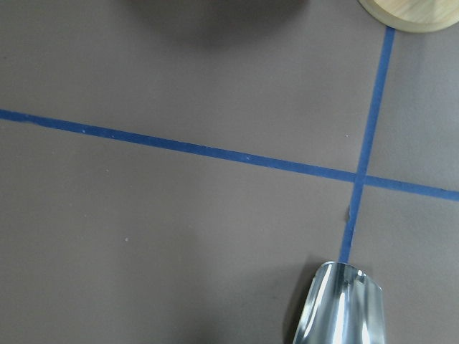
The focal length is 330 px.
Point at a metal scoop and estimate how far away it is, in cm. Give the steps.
Position in the image: (343, 313)
Edge pixels: (305, 302), (381, 302)
Span in pixels = 381 − 305 = 76 px
True span ≈ 7.9 cm
Distance = focal length × true span / span in pixels = 330 × 7.9 / 76 = 34.3 cm
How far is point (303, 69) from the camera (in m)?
0.337
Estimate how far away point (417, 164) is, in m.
0.341
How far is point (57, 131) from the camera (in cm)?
33.8
